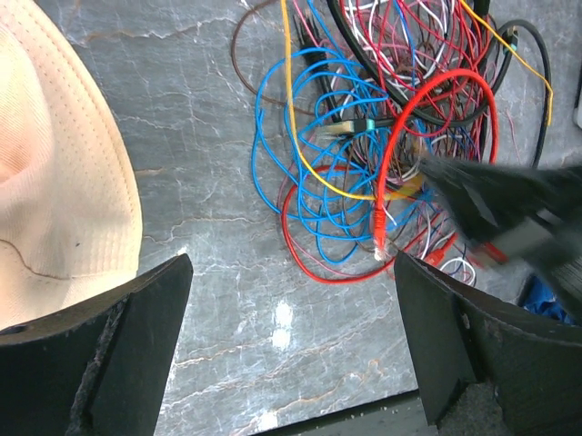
The remaining forward travel before the fingers are even with the hat is 19 mm.
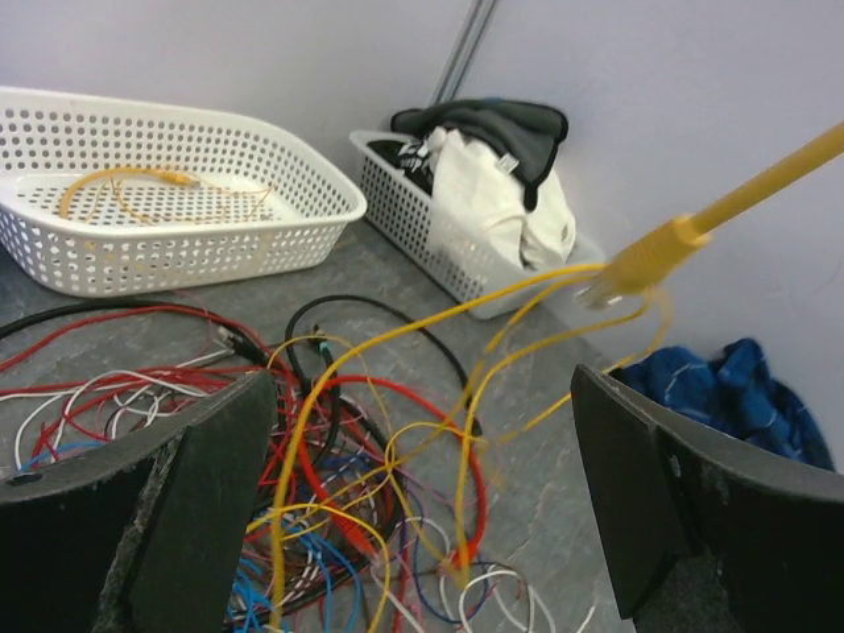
The remaining forward travel before the fingers are even with the white basket near 201,236 is 249 mm.
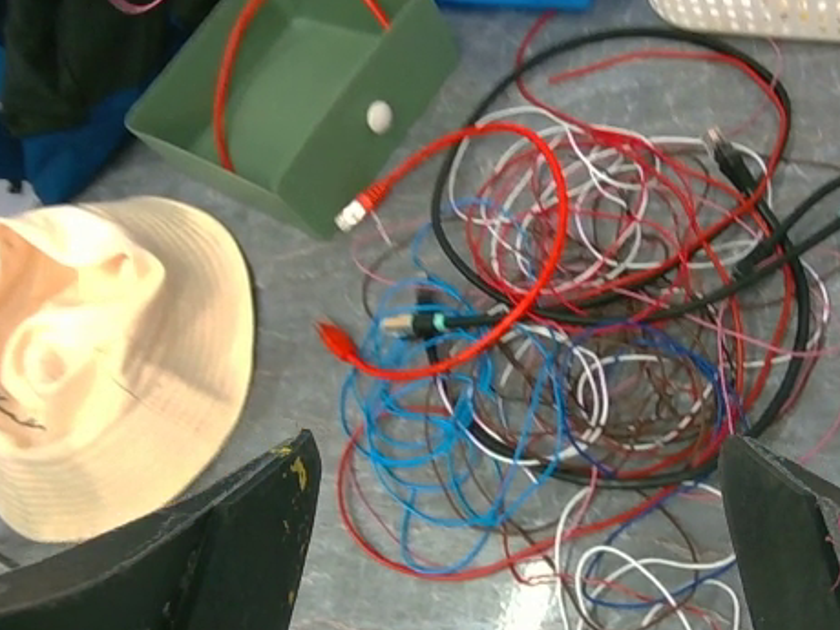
The remaining forward travel before the fingers are even with the tan hat is 206 mm.
